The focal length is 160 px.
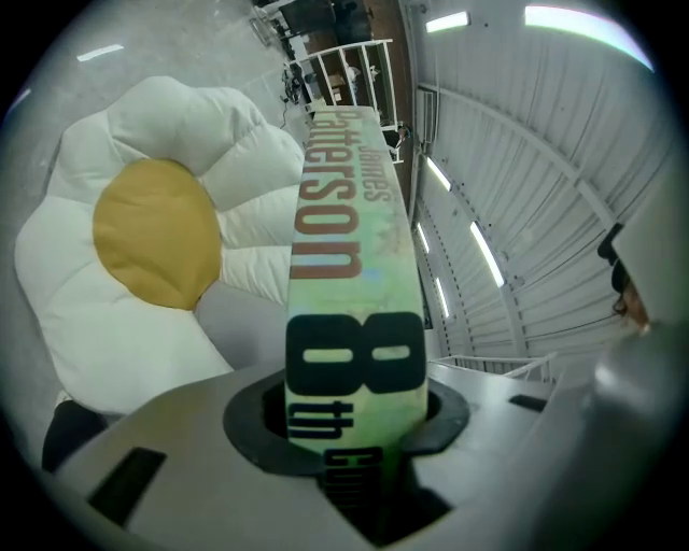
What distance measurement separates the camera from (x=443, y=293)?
4473 mm

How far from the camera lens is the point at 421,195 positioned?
5.273 metres

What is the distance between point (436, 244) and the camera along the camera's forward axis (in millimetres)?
4851

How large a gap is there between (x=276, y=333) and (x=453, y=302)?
5.071 meters

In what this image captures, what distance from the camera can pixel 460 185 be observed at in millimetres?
2998

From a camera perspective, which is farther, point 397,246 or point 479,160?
point 479,160

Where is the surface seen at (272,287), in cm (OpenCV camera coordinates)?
(-21.9, 4.0, 47.5)

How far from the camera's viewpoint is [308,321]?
0.058 meters

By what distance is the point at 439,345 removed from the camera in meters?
4.752

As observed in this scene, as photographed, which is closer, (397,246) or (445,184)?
(397,246)

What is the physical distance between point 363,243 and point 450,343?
19.944 ft

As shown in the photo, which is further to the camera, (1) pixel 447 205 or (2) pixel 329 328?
(1) pixel 447 205

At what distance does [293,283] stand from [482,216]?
3853 mm

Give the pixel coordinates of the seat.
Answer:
[118, 344]

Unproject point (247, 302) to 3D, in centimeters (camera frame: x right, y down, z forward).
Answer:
(-28.3, 8.2, 43.0)

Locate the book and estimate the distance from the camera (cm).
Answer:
(346, 249), 6.8 cm

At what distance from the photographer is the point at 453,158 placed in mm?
2852

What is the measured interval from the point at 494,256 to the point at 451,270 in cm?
249.4

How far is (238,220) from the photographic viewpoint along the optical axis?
1.527 feet
